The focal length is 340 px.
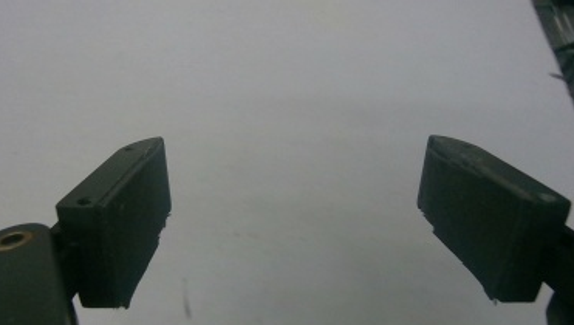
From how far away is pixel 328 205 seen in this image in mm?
146

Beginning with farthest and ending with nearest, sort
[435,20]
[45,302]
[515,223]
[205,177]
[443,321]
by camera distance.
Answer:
[435,20], [205,177], [443,321], [515,223], [45,302]

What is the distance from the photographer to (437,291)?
0.125 m

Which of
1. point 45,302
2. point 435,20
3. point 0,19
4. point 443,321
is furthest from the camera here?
point 0,19

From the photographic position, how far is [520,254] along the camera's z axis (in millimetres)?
71

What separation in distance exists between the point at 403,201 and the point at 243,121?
0.086 meters

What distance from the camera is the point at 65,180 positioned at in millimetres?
164

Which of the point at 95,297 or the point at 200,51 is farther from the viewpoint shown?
the point at 200,51

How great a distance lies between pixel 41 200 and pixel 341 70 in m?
0.168

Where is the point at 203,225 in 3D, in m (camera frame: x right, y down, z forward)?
(-0.037, 0.027, 0.145)

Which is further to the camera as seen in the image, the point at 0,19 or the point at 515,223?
the point at 0,19

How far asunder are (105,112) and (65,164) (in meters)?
0.036

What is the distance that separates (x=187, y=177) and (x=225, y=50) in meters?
0.088

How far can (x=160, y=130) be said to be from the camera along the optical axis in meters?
0.176

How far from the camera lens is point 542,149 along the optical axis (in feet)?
0.496

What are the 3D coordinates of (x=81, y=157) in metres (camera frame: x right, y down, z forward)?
(-0.108, -0.003, 0.171)

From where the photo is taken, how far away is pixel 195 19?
222mm

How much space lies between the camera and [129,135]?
0.577 ft

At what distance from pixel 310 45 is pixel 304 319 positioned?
0.147 m

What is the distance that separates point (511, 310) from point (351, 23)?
6.46 inches

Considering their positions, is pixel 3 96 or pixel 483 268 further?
pixel 3 96

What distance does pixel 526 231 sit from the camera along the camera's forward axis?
0.226 ft

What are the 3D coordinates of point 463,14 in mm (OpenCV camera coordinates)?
(102, -86, 199)
